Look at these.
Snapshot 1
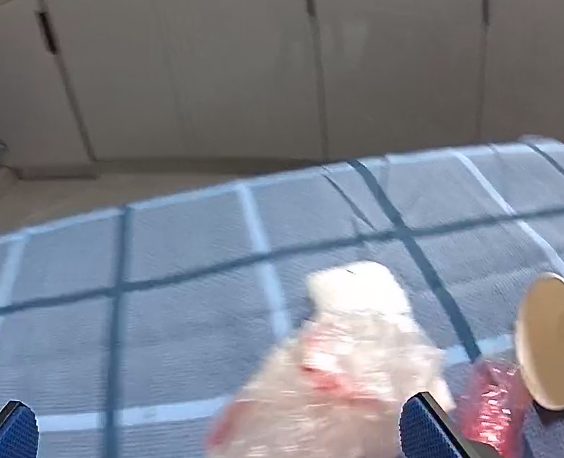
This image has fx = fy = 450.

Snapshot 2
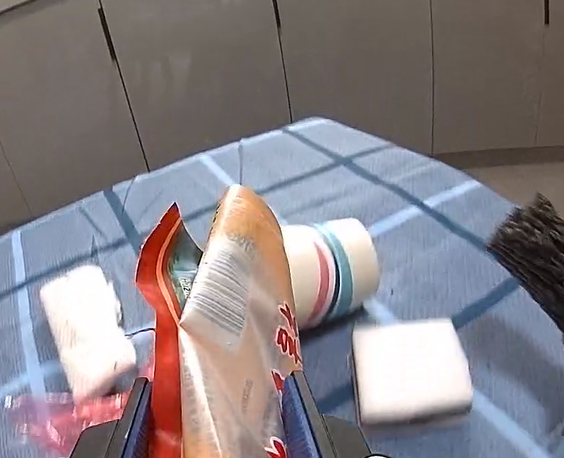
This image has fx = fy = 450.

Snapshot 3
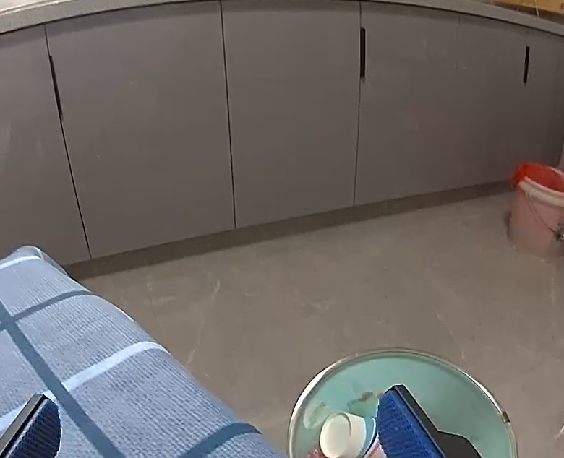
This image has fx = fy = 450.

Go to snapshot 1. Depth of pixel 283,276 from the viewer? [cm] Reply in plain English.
Close to 28.6 cm.
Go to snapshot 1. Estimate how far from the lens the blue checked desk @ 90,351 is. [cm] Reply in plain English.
That's 24.9 cm.
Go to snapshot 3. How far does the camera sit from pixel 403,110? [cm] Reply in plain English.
Estimated at 135.9 cm.
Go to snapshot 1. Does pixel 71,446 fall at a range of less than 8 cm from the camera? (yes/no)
no
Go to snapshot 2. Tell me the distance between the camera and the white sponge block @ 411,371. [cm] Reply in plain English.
Around 20.1 cm.
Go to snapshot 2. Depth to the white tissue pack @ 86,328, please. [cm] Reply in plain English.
About 24.6 cm.
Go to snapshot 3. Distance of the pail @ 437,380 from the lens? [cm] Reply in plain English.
42.5 cm, roughly.
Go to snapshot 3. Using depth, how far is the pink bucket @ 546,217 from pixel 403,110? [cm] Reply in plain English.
About 57.5 cm.
